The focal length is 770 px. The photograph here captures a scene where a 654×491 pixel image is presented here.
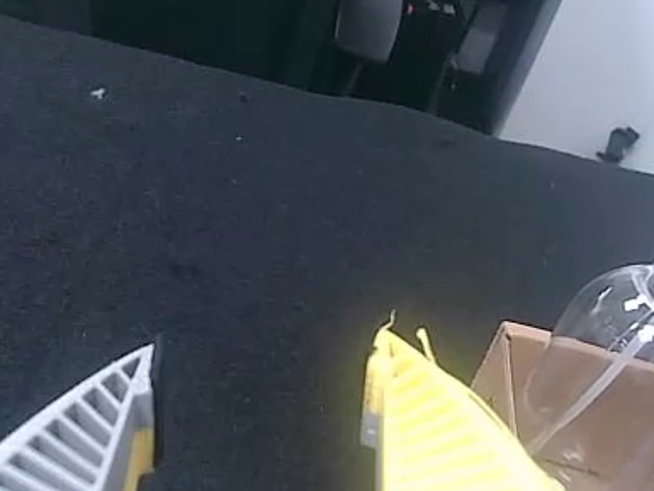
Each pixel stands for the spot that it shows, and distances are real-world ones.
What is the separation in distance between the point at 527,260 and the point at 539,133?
1577 mm

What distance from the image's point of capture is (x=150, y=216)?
40.4 cm

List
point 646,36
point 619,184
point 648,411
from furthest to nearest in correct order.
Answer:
1. point 646,36
2. point 619,184
3. point 648,411

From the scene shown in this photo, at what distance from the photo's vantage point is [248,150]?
47.7 cm

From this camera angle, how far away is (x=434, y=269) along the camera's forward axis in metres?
0.43

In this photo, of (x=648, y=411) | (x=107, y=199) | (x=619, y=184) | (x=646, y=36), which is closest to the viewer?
(x=648, y=411)

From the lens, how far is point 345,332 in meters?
0.38

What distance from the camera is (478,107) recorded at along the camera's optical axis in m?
1.93

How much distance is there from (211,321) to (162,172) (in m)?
0.12

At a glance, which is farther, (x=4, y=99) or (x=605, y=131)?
(x=605, y=131)

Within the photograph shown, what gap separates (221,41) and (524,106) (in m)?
1.33

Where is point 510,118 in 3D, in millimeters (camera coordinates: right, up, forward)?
(442, 310, 1931)

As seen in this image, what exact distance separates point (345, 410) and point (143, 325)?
0.10 metres

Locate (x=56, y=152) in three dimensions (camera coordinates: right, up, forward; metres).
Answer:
(-0.154, 0.053, 0.428)

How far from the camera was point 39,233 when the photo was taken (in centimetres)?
37.3

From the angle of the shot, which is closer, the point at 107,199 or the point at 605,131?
the point at 107,199

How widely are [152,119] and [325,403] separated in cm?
22.9

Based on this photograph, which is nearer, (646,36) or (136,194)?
(136,194)

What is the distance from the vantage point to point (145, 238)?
1.278 ft

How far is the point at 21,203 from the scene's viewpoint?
1.268ft

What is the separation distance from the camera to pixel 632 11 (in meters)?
1.74

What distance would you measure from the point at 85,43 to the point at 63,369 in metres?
0.30

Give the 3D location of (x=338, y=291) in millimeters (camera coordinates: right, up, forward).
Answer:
(6, -23, 397)
